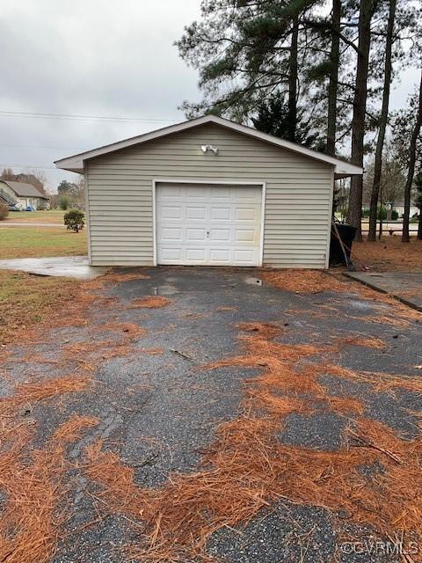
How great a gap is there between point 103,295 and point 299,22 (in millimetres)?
11036

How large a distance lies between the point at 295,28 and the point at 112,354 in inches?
494

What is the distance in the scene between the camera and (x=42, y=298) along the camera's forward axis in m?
5.84

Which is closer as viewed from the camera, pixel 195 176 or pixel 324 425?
pixel 324 425

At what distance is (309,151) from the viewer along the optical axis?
895cm

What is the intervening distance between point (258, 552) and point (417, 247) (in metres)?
17.0

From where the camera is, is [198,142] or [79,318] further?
[198,142]

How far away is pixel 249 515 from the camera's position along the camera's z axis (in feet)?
5.43

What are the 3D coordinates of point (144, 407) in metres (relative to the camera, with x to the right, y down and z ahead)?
(-0.47, 0.88, 2.62)

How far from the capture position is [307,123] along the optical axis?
603 inches

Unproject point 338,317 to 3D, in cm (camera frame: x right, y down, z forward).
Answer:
(178, 49, 518)

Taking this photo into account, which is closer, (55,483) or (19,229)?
(55,483)

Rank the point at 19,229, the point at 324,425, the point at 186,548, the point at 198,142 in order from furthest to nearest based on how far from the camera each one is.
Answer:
the point at 19,229, the point at 198,142, the point at 324,425, the point at 186,548

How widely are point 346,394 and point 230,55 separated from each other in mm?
13249

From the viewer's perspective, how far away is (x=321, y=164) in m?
9.29

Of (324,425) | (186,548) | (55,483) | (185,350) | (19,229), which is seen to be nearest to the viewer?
(186,548)

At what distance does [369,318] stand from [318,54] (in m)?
11.9

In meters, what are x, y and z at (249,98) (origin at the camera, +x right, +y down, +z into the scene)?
(1.41, -6.75, 13.80)

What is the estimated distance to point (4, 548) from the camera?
1471 millimetres

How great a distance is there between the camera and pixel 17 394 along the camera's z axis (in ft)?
9.09

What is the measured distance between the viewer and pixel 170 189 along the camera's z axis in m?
9.40

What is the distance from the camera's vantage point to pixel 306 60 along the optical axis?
13.2 meters

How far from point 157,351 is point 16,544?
2.30 meters
